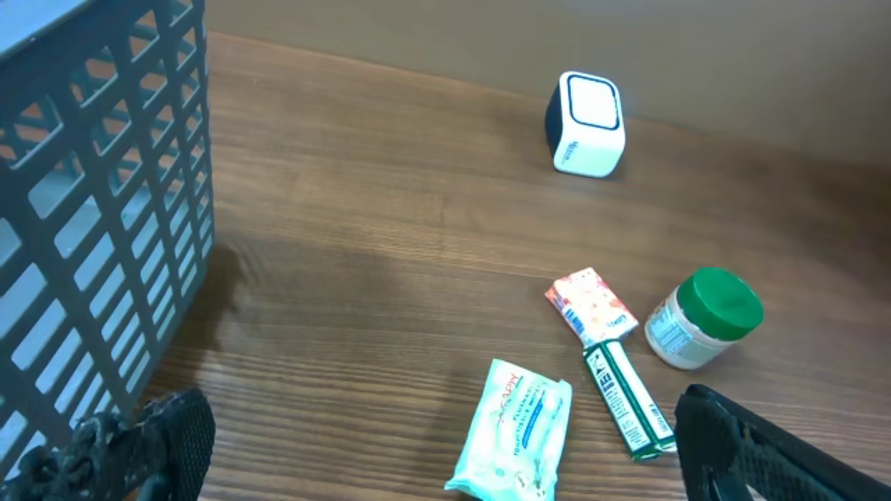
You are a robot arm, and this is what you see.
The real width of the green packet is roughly 3.3 centimeters.
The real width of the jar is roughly 6.5 centimeters.
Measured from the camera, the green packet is 35.3 centimeters away.
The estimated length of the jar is 10.0 centimeters.
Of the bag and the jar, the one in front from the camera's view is the bag.
